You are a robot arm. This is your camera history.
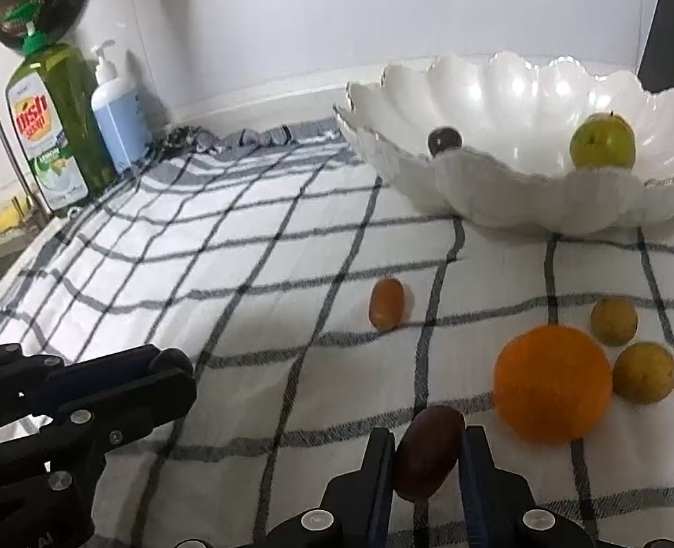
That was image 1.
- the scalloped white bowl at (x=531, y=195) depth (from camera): 183 millimeters
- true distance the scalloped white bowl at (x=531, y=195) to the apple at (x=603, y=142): 112 millimeters
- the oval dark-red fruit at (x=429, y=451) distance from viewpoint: 112 millimeters
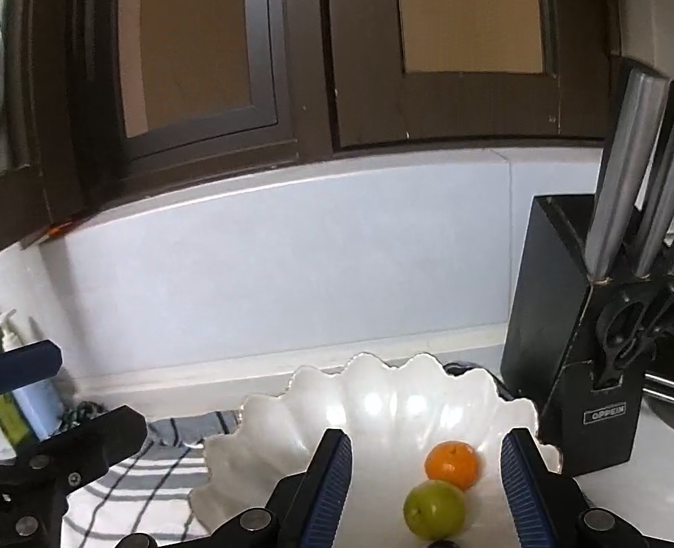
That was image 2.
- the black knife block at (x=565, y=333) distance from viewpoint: 262 millimeters
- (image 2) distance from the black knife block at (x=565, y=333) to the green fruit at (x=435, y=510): 158 millimeters
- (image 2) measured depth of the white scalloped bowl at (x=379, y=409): 404 millimeters
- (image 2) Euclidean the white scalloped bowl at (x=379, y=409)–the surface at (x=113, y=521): 312 millimeters
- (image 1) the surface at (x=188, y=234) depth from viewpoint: 336 millimeters
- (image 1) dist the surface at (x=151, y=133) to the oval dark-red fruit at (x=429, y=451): 550 millimeters
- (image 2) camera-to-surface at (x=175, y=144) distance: 543 millimeters
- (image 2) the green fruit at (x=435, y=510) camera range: 260 millimeters
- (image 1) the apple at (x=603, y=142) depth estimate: 234 millimeters
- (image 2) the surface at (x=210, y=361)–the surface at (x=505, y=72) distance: 481 millimeters
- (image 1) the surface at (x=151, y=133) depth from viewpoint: 516 millimeters
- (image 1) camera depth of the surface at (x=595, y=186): 162 millimeters
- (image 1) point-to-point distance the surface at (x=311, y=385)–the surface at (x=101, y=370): 93 millimeters
